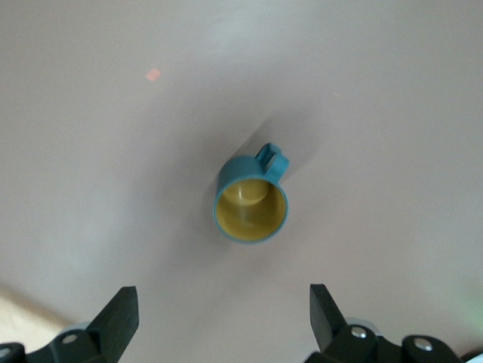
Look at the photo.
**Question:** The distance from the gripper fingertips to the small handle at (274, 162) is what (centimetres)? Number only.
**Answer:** 19.1

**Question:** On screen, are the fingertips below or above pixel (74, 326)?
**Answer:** above

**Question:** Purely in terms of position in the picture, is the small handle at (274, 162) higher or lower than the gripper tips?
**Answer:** higher

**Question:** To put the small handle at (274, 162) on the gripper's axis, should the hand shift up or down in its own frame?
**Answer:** up

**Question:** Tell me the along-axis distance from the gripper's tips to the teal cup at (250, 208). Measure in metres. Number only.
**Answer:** 0.250

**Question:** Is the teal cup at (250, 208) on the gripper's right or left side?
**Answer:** right

